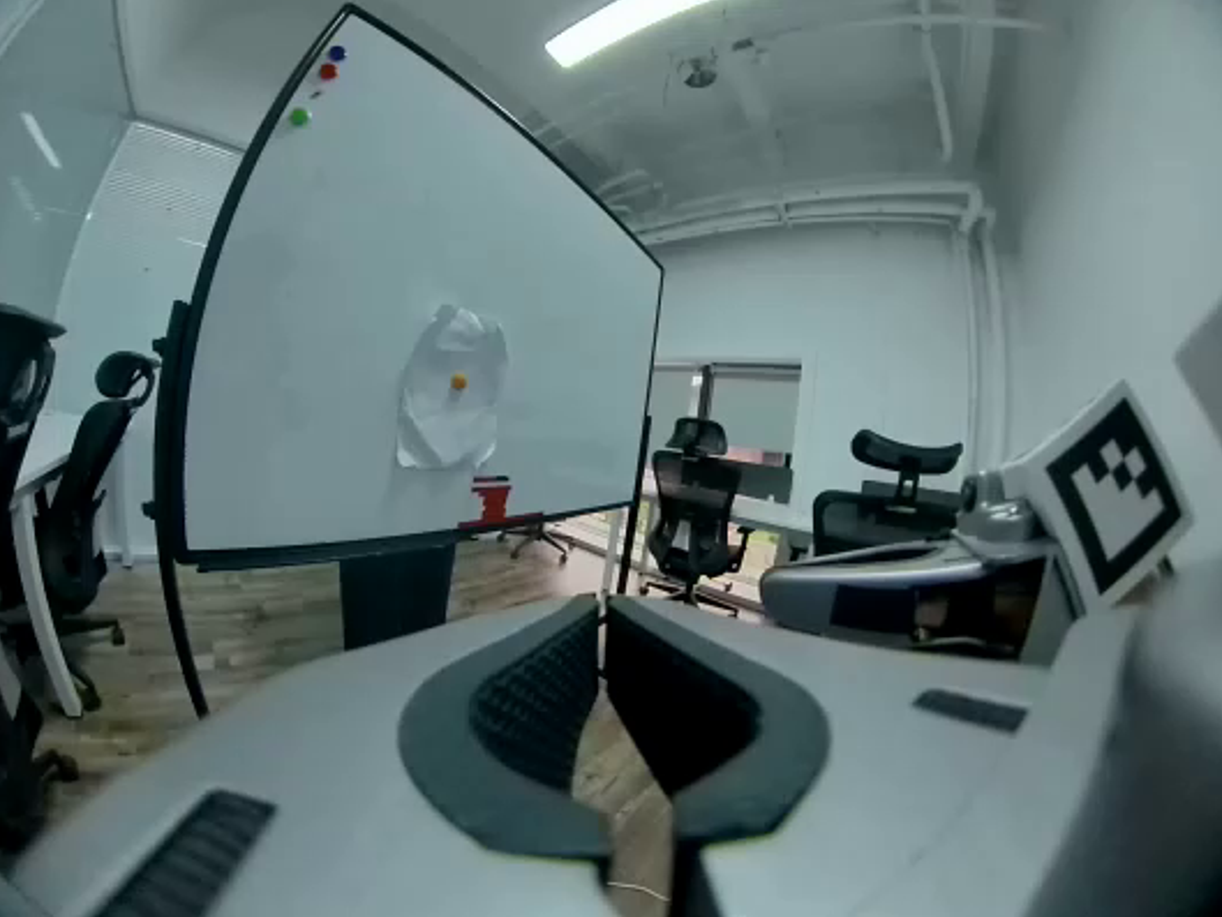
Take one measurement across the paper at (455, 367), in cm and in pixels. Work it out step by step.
Actual size ≈ 28.9 cm
Edges: (441, 467), (463, 311)
Size in the image = √((463 - 441)² + (467 - 311)²) = 158 px
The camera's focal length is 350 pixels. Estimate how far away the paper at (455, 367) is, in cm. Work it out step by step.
Distance from the camera = focal length · actual size / size in the image = 350 · 28.9 / 158 = 64.0 cm
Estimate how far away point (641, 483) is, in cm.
126.3
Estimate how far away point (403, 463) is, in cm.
54.0
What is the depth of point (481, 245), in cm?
62.0
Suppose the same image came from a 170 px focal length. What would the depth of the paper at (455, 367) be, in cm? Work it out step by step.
Distance from the camera = focal length · actual size / size in the image = 170 · 28.9 / 158 = 31.1 cm
